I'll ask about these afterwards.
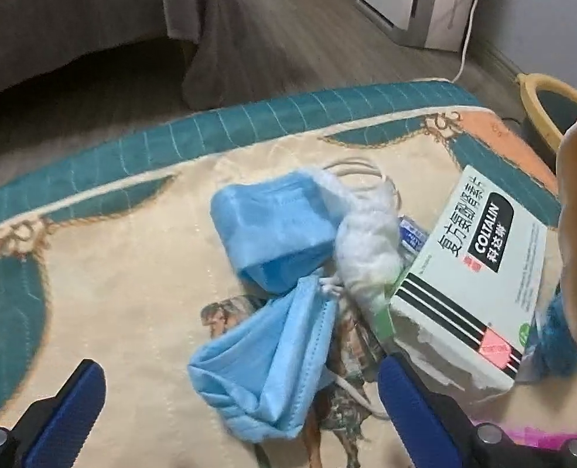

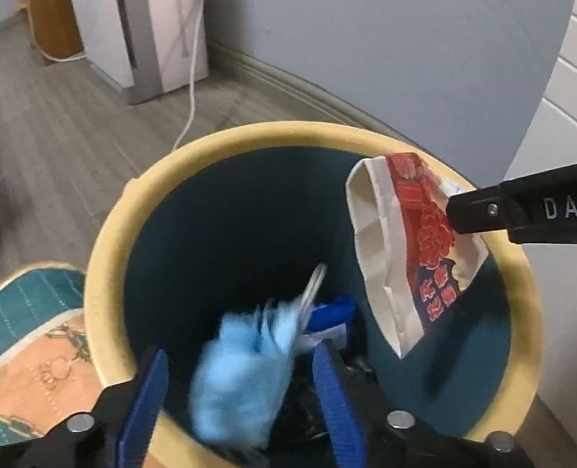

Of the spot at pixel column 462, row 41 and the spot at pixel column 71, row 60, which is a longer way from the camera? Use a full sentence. The spot at pixel column 71, row 60 is the farther one.
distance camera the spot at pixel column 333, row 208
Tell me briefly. 12.0 inches, roughly.
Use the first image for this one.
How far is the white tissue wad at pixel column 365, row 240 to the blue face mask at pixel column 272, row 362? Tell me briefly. My estimate is 2.9 inches.
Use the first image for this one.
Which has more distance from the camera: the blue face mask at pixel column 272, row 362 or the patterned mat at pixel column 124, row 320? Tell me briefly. The patterned mat is the more distant one.
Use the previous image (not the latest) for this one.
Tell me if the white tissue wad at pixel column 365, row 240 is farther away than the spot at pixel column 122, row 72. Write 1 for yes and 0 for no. 0
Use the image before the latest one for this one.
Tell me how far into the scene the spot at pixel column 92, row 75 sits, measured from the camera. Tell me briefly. About 29.4 inches from the camera.
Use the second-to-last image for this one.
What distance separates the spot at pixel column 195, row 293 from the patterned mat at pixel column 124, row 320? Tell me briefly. Best guess: 1.6 inches.
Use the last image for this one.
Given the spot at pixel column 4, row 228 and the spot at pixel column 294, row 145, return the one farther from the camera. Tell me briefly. It's the spot at pixel column 4, row 228.
